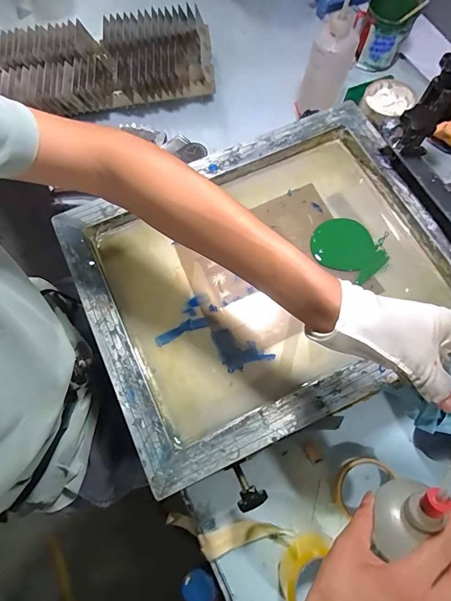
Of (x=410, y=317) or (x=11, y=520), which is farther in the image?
(x=11, y=520)

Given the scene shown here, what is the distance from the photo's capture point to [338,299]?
0.995 ft

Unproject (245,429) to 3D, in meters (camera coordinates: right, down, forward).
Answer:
(0.022, 0.149, 0.402)

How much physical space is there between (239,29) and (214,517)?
105.1 cm

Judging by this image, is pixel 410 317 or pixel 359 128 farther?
pixel 359 128

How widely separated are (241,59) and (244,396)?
84.0 centimetres

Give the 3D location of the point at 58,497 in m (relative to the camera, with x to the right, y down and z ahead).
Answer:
(-0.249, 0.294, 0.503)

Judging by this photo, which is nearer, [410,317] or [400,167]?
[410,317]

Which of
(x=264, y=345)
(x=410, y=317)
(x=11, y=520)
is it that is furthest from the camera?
(x=11, y=520)

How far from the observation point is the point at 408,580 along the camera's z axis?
0.282 metres

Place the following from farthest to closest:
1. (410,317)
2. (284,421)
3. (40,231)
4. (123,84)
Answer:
1. (40,231)
2. (123,84)
3. (284,421)
4. (410,317)

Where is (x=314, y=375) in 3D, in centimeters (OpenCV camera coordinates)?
(11.2, 9.6, 45.2)

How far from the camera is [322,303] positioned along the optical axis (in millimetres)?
308

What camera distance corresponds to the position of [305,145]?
57.8cm

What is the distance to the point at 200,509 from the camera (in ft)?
1.572

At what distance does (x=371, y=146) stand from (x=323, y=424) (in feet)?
1.377

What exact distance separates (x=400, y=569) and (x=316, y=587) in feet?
0.238

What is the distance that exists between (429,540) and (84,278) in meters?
0.465

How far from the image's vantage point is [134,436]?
1.296 feet

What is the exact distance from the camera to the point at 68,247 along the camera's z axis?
1.582 ft

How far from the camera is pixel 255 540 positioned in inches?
18.32

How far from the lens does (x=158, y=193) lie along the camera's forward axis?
334 mm

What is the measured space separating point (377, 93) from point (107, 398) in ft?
2.265
